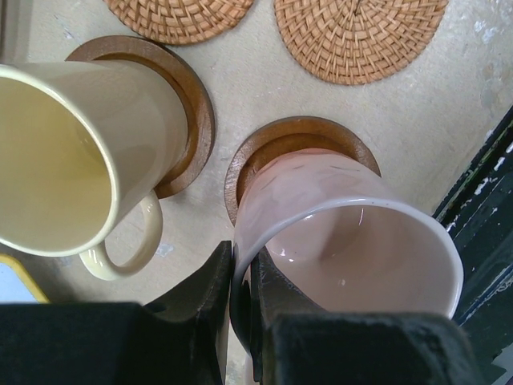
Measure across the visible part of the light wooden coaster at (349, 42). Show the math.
Physical size ≈ 8.3 cm
Edge pixels: (284, 42), (428, 42)
Size in pixels = 428 − 284 = 144 px
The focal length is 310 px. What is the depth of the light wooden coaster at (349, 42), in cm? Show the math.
Distance from the camera = focal length × physical size / size in pixels = 310 × 8.3 / 144 = 17.9 cm
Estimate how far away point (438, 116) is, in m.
0.200
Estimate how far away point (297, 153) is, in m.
0.191
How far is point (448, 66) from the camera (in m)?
0.188
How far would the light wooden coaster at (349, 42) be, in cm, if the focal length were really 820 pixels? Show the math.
Distance from the camera = focal length × physical size / size in pixels = 820 × 8.3 / 144 = 47.3 cm
